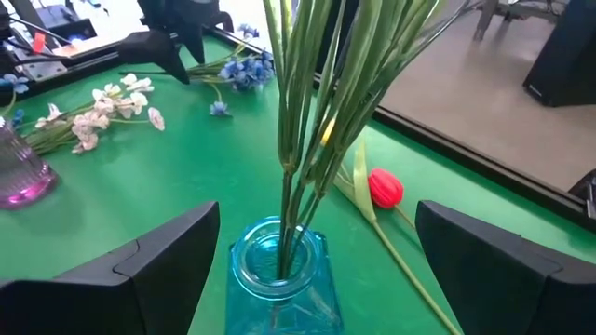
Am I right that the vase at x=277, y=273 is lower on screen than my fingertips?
Yes.
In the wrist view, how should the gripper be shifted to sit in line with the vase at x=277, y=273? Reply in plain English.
Adjust 0.021 metres to the left and 0.055 metres down.
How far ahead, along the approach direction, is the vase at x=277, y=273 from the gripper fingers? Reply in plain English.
Approximately 0.034 metres.
